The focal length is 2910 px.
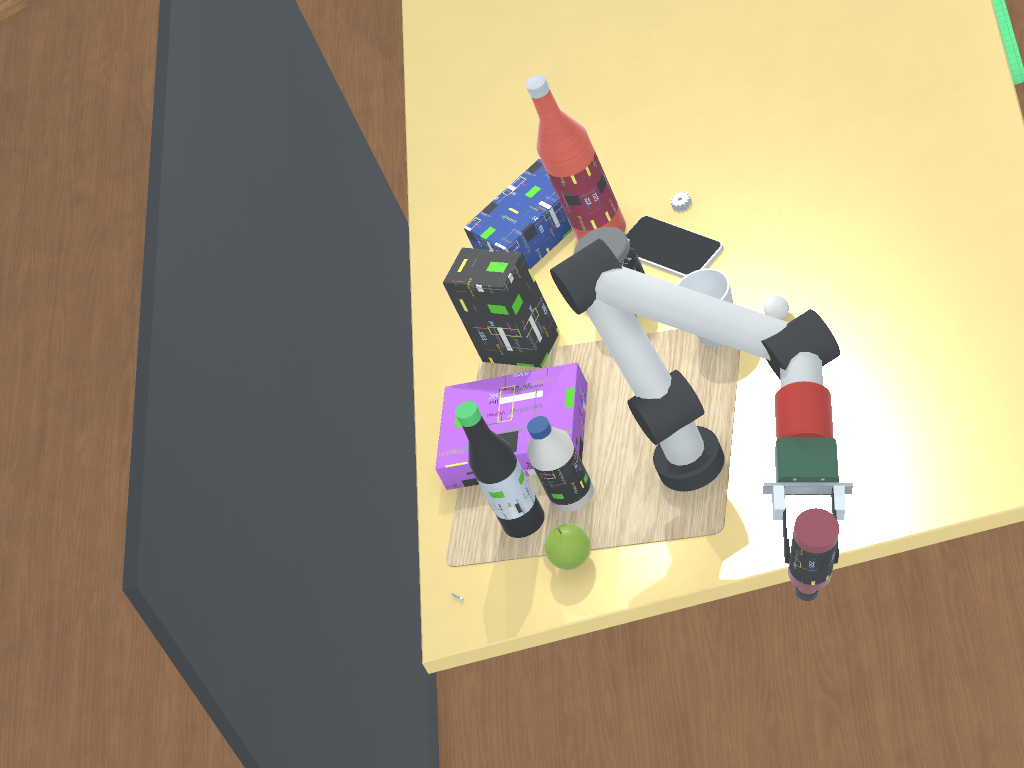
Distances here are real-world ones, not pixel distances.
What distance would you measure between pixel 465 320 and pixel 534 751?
98.5 centimetres

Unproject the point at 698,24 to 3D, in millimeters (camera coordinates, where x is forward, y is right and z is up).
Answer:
(4526, 290, 559)

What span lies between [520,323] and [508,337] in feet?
0.148

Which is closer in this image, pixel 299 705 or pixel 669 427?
pixel 669 427

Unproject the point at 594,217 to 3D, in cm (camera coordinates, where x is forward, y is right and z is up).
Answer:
(421.1, 11.9, 24.1)

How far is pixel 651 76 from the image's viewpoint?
14.696ft

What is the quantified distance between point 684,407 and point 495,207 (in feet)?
2.081

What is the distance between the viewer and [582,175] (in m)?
4.156

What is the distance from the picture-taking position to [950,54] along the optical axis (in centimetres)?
428.3

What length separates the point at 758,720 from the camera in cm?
468.7

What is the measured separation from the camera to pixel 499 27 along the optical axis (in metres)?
4.689

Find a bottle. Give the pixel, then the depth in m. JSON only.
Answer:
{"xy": [500, 475], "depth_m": 3.831}

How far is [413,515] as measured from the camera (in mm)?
5123

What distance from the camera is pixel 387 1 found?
6331 millimetres

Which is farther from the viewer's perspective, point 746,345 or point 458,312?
point 458,312

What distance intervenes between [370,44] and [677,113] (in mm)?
1955

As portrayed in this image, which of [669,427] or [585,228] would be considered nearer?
[669,427]

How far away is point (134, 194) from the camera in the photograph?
6172mm
